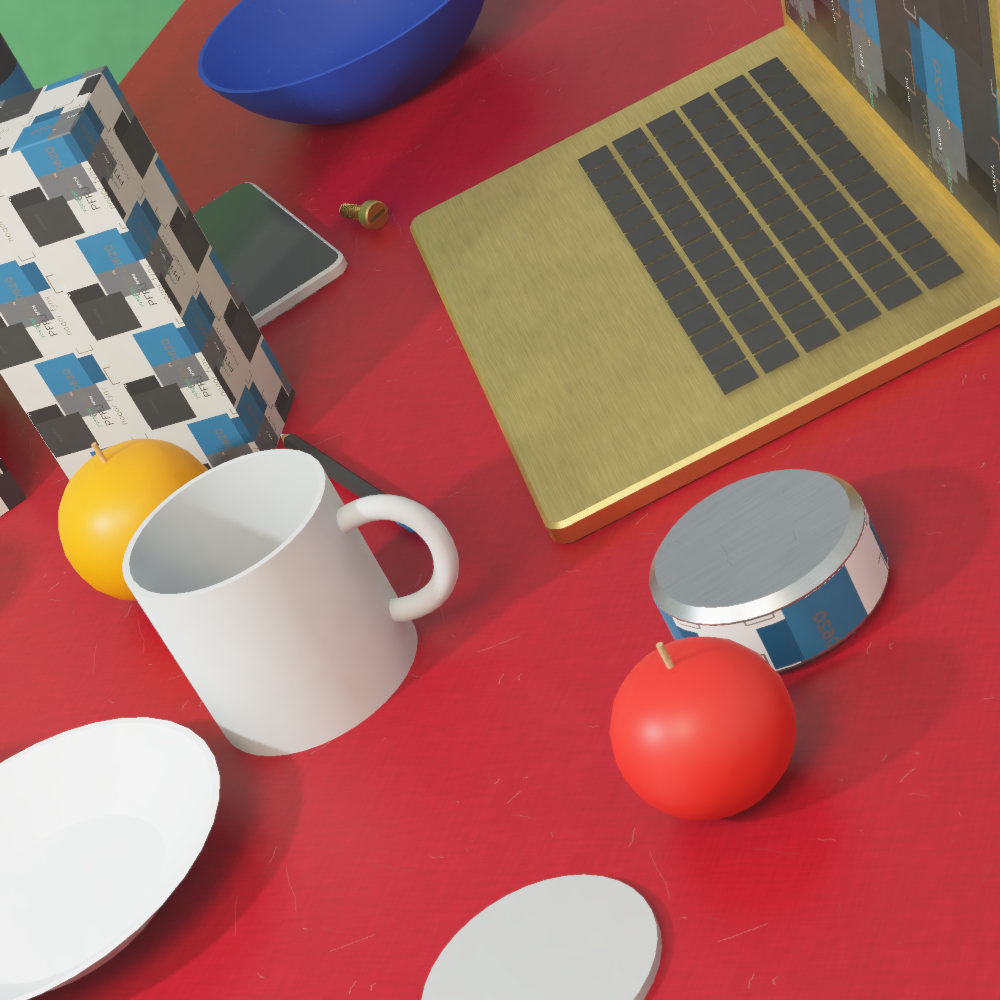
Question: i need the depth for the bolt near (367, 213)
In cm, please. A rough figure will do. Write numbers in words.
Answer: one hundred forty-two centimetres

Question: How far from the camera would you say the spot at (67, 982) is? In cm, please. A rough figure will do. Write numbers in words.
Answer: one hundred three centimetres

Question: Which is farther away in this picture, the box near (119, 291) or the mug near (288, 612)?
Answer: the box

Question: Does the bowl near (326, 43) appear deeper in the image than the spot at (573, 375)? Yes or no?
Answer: yes

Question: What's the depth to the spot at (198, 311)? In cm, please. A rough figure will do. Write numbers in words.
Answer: one hundred twenty-five centimetres

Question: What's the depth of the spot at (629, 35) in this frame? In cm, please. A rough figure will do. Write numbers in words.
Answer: one hundred forty-eight centimetres

